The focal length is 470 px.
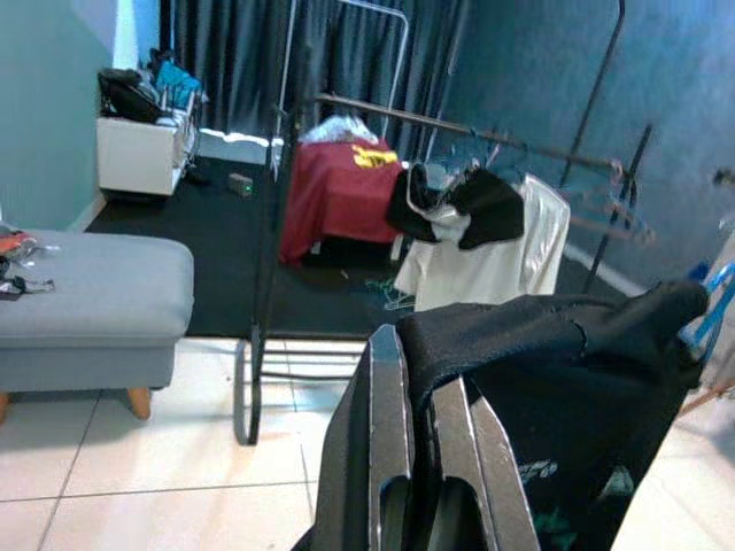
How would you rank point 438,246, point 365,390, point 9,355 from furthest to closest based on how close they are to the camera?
point 438,246, point 9,355, point 365,390

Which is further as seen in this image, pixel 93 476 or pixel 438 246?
pixel 438 246

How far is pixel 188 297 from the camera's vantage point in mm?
1234

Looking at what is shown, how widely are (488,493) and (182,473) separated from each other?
122.7 cm

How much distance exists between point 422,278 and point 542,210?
39.1 cm

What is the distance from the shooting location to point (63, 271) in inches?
45.05

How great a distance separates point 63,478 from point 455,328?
124.9 centimetres

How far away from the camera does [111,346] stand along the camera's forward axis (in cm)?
104.7

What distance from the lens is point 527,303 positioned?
0.376 ft

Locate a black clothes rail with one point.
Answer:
[432, 121]

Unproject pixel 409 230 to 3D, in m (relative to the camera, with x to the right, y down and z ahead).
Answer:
(0.109, -0.120, 1.294)

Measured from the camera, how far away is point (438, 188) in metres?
1.227

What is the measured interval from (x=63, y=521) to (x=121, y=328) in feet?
1.323

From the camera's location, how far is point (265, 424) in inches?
53.15

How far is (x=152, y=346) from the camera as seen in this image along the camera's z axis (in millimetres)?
1083

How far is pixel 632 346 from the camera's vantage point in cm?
13.4

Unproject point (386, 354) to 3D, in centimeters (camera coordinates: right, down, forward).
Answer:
(0.3, 1.5, 8.6)
